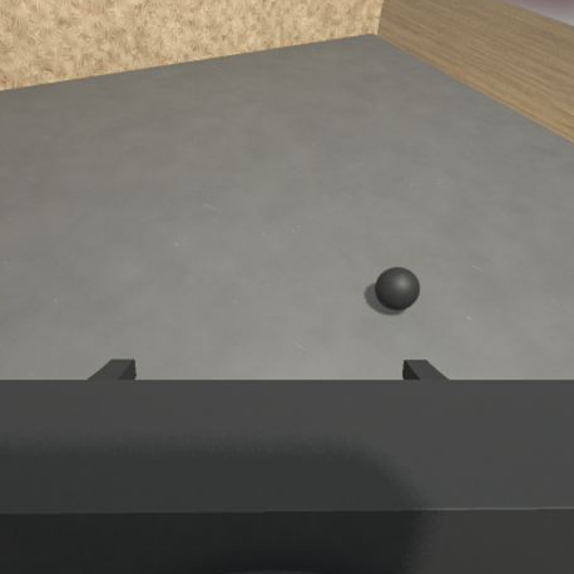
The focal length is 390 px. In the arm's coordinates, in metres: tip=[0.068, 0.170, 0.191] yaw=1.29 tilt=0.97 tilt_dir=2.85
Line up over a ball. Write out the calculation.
Ball: at (397, 288)
Going straight down, the gripper lands at: (266, 504)
Error right in the picture ~ 0.119 m
Error up in the picture ~ 0.172 m
Picture right, in the arm's axes = (cos(yaw), sin(yaw)) = (cos(1.29), sin(1.29)) = (0.277, 0.961)
Picture up, in the arm's axes = (-sin(yaw), cos(yaw)) = (-0.961, 0.277)
Move = error right * picture right + error up * picture up = 0.119 * (0.277, 0.961) + 0.172 * (-0.961, 0.277) = (-0.132, 0.162) m
Goal = tip + move = (0.068, 0.170) + (-0.132, 0.162) = (-0.064, 0.332) m
Length of the move = sqrt((-0.132)**2 + 0.162**2) = 0.209 m
Already lined up (within 0.02 m)? 0.209 >= 0.02, so no
